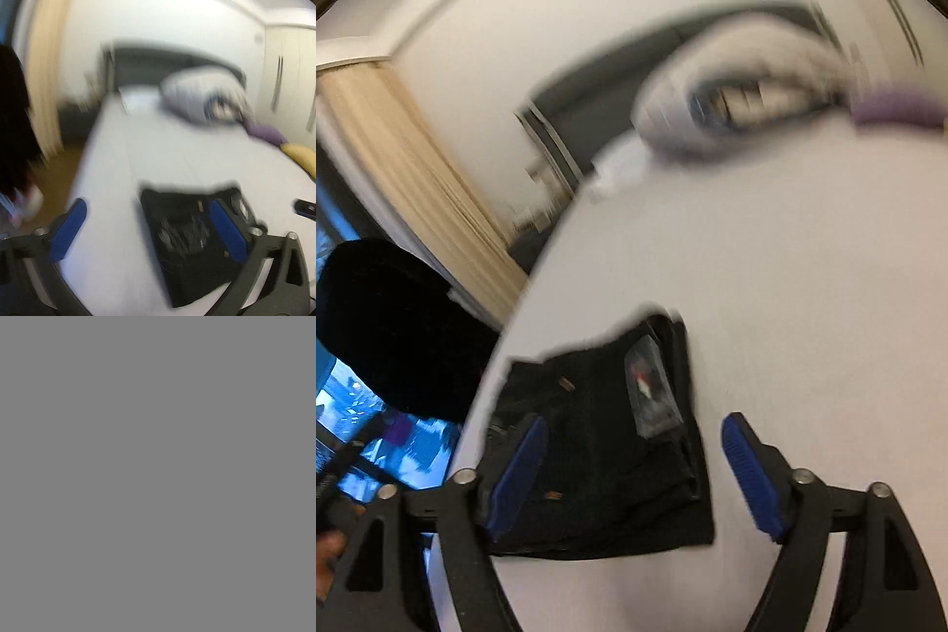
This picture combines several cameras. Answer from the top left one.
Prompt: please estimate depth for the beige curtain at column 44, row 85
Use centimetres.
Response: Roughly 99.5 cm.

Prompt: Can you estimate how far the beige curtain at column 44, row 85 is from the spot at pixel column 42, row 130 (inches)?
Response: Close to 17.8 in.

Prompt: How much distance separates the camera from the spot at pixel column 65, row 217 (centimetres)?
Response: 7.5 cm.

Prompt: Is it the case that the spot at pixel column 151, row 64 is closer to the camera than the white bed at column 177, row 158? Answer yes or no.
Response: No

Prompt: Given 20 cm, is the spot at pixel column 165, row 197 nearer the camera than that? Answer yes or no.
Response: No

